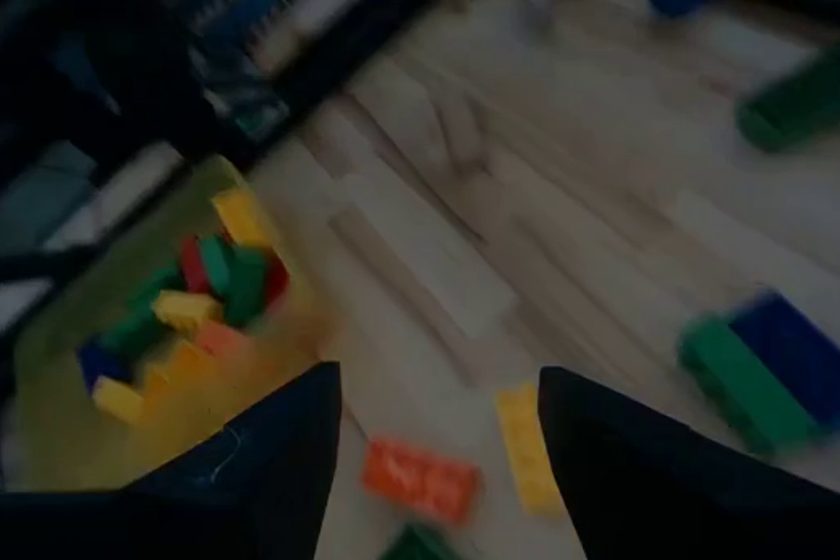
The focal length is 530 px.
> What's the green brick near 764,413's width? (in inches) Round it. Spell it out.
one inch
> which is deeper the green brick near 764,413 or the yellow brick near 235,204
the yellow brick
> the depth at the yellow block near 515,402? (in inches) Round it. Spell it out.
eleven inches
